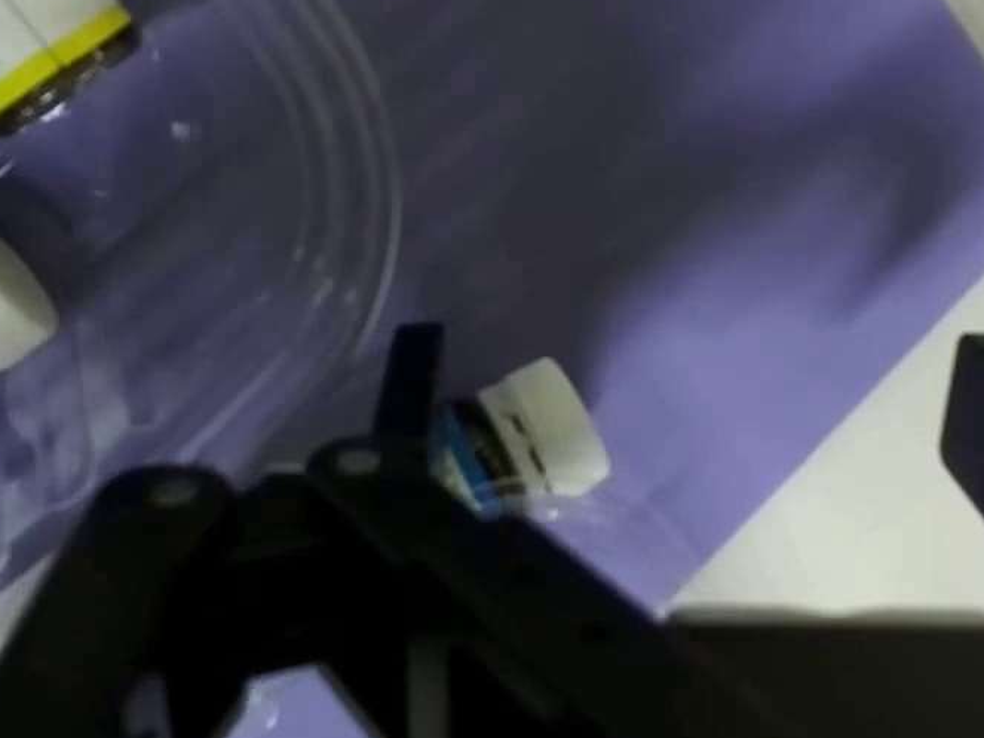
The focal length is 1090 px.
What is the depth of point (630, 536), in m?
0.203
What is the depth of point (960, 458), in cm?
16.0
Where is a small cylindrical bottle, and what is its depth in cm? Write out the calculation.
Position in the image: (515, 444)
Edge pixels: (486, 389), (537, 498)
Size in the image = √((537 − 486)² + (498 − 389)²) = 120 px
Real size ≈ 1.9 cm
Depth = focal length × real size ÷ size in the image = 1090 × 1.9 ÷ 120 = 17.3 cm
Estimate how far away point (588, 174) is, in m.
0.184
